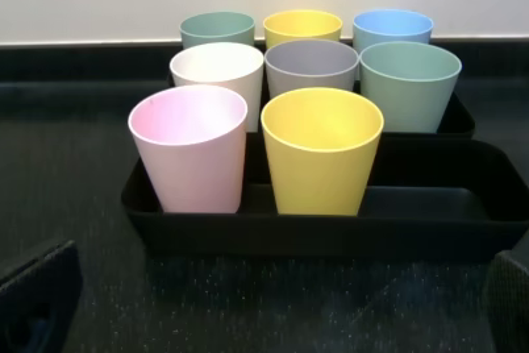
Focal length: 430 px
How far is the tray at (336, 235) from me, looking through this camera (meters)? 0.262 meters
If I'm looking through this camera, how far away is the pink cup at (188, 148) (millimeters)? 242 millimeters
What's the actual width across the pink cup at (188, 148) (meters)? 0.066 meters
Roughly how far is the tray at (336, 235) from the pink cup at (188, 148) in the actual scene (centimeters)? 10.4 centimeters
